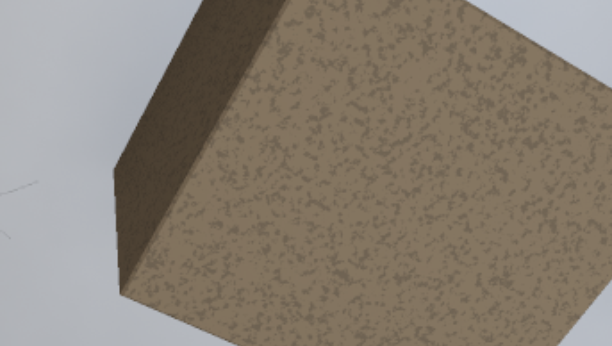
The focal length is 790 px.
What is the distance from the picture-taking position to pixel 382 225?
19.5 centimetres

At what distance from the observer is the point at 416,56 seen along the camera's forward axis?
18.3 centimetres

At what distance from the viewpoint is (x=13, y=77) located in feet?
0.832

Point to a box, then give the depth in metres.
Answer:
[382,179], 0.191 metres

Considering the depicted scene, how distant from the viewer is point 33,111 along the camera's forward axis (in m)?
0.259

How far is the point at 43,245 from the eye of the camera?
27.5 cm

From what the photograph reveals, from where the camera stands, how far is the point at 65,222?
0.899 ft

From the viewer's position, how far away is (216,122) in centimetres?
17.7
